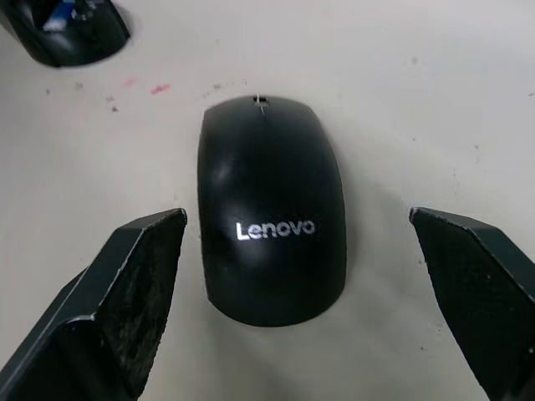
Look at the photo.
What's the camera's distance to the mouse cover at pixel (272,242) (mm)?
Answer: 105 mm
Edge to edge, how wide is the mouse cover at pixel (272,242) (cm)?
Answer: 5.3 cm
